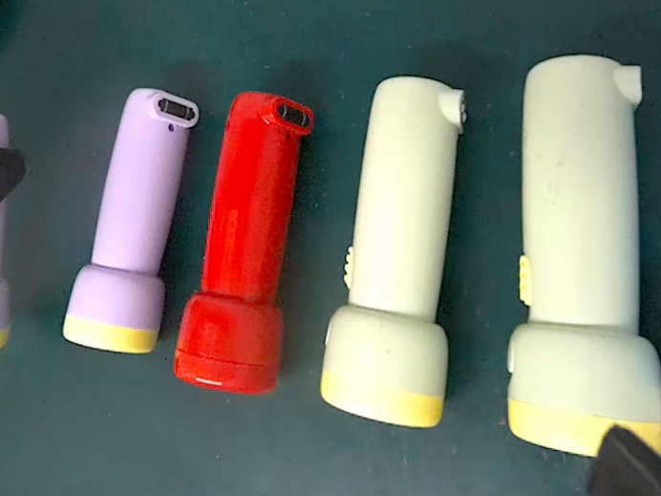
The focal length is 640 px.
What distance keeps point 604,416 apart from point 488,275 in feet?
0.23

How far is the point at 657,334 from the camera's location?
24.9 centimetres

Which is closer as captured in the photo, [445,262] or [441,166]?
[441,166]

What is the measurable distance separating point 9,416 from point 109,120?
0.562 feet

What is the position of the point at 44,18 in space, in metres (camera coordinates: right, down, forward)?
(-0.199, -0.148, 0.409)

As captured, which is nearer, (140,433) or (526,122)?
(526,122)

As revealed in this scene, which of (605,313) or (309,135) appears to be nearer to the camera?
(605,313)

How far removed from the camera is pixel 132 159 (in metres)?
0.32

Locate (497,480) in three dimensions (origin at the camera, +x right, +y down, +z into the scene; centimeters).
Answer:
(6.0, 7.6, 26.9)

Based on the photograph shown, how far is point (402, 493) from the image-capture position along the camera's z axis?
283 mm

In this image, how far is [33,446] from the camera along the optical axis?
374 millimetres

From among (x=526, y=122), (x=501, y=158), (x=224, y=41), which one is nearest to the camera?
(x=526, y=122)

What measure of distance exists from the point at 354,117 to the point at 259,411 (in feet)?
0.44

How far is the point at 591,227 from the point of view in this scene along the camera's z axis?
0.23 meters

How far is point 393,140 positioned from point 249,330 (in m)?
0.10

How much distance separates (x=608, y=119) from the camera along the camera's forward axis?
22.7 centimetres

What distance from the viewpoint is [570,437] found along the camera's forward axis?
217 millimetres

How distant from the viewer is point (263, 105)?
0.942 ft

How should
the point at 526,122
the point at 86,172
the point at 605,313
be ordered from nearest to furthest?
the point at 605,313 < the point at 526,122 < the point at 86,172

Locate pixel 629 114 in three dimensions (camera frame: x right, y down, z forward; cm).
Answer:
(10.2, -4.5, 23.0)

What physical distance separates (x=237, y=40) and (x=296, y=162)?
85 millimetres

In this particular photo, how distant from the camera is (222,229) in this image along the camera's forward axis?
288 mm

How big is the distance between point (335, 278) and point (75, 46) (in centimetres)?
23.4
